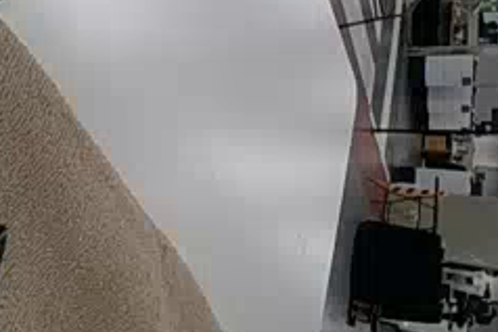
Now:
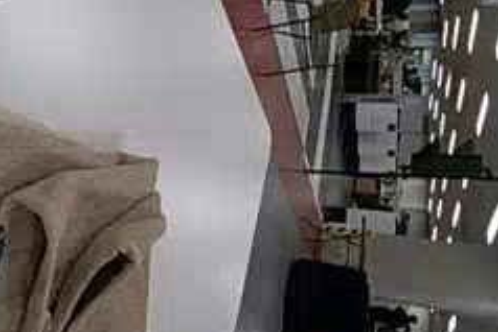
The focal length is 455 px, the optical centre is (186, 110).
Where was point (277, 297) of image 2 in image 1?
[342, 260]
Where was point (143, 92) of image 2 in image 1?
[215, 30]
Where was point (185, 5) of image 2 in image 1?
out of view
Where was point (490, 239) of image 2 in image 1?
out of view
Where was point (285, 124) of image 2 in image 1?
hidden
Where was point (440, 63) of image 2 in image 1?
out of view
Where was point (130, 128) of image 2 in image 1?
[201, 78]
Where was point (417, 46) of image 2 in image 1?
out of view
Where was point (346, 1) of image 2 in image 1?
out of view
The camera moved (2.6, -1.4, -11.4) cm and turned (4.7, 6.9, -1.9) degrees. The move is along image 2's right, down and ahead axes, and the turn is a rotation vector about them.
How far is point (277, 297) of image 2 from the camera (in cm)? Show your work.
In image 1: (342, 260)
Lens distortion: small
With the camera's turn undone = (342, 260) rotated by (-4.7, -6.9, 1.9) degrees = (281, 301)
Parallax in x = 281 − 277 = 4 px, too small to triangulate
Depth ≈ 444.8 cm
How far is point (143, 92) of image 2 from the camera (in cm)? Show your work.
In image 1: (215, 30)
Lens distortion: small
With the camera's turn undone = (215, 30) rotated by (-4.7, -6.9, 1.9) degrees = (162, 68)
Parallax in y = 68 − 92 = -24 px
Pixels from centre = 68 − 110 = -42 px
Depth = (focal length × move down − pixels from centre × move ahead) ÷ parallax = (455 × (-1.4) − (-42) × (-11.4)) ÷ (-24) = (-637 − 478.8) ÷ (-24) = -1115.8 ÷ (-24) = 46.5 cm
